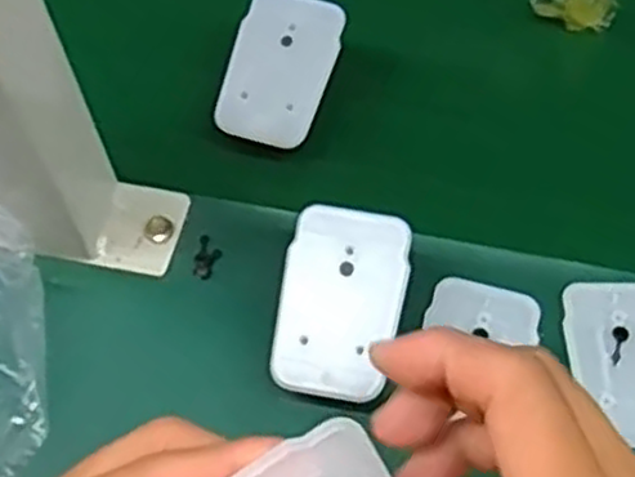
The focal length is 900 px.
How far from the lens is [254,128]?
0.39m

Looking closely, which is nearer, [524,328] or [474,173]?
[524,328]

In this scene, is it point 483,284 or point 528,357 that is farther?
point 483,284

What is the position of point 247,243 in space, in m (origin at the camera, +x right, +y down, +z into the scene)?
(-0.029, 0.002, 0.377)

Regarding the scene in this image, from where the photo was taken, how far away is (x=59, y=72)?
321 mm

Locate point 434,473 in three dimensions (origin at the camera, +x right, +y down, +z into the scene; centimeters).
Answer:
(3.4, 6.8, 25.9)

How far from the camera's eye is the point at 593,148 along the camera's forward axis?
45.7cm

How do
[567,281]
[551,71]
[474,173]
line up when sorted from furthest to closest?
[551,71] > [474,173] > [567,281]

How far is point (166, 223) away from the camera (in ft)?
1.24

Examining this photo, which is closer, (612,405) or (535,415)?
(535,415)

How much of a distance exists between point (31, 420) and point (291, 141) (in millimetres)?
150

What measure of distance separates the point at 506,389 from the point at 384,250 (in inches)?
5.02

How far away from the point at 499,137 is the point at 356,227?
0.14m

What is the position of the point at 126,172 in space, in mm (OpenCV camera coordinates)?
(-79, -28, 383)

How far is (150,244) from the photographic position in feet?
1.23

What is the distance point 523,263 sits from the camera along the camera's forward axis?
14.46 inches

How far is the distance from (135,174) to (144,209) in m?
0.02

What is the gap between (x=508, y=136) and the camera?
44.6 cm

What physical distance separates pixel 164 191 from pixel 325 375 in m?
0.12

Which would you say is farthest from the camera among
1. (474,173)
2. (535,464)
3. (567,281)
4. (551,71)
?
(551,71)

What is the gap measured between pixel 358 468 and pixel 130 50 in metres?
0.29

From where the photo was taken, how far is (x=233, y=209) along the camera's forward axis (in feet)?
1.26

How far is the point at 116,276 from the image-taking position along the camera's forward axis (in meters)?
0.37
